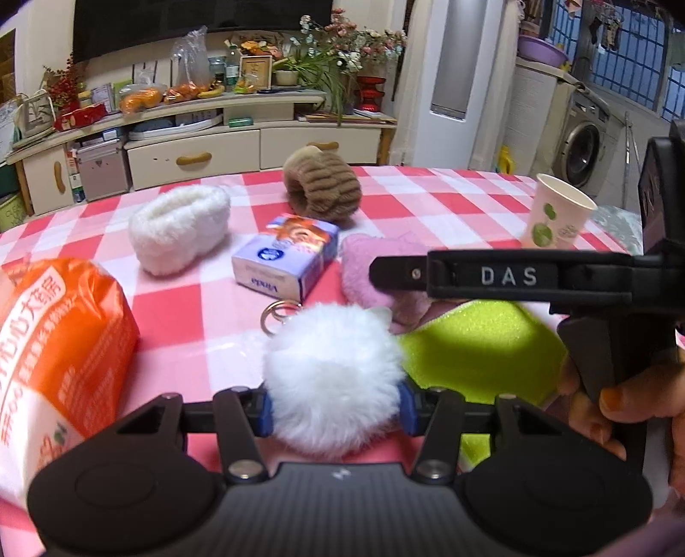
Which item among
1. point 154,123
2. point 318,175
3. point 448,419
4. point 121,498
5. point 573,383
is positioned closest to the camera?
point 121,498

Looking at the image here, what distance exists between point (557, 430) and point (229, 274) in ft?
0.712

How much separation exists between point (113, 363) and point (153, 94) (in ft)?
3.995

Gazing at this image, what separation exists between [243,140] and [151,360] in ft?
3.845

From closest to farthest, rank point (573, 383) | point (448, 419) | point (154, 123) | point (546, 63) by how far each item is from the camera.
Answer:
point (448, 419) < point (573, 383) < point (154, 123) < point (546, 63)

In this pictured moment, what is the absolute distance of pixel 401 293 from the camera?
0.555 feet

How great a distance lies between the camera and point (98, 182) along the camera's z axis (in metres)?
0.933

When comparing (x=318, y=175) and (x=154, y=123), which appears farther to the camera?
(x=154, y=123)

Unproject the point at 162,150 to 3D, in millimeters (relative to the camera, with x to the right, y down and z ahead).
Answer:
(-679, -571, 983)

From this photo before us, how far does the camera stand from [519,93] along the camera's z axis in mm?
1363

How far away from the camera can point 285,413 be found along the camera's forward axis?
11.8 centimetres

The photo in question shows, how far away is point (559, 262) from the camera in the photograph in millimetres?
93

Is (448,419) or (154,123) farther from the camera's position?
(154,123)

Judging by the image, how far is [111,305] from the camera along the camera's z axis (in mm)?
129

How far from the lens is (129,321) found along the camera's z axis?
146 mm

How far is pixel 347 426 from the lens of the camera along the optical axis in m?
0.118

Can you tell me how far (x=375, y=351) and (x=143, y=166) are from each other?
1.278 metres

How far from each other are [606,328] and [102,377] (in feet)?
0.696

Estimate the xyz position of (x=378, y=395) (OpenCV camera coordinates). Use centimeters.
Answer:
(1.5, 3.7, 12.1)

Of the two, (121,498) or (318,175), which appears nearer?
(121,498)

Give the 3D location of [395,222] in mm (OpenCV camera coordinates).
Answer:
(53, -76, 304)

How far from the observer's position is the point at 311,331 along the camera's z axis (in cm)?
13.6

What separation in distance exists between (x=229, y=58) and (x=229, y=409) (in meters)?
1.485
